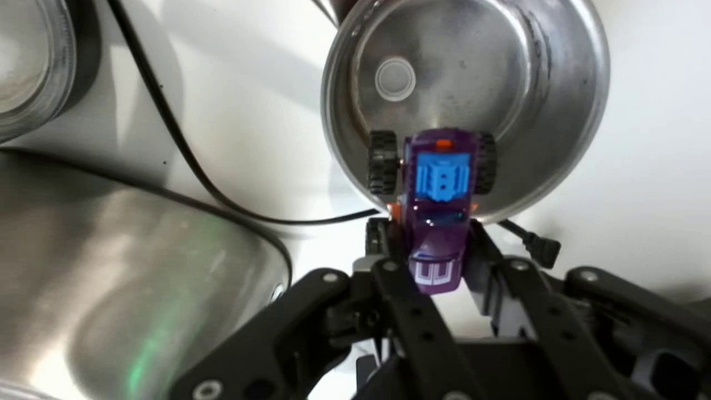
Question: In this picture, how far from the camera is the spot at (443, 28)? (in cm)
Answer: 27.5 cm

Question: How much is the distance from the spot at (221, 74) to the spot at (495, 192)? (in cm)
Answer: 20.9 cm

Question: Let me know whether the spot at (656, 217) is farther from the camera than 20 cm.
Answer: Yes

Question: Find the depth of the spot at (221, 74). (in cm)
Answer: 29.4 cm

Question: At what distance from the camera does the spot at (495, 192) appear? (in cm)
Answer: 27.3 cm

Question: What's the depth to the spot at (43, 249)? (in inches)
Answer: 9.3 in

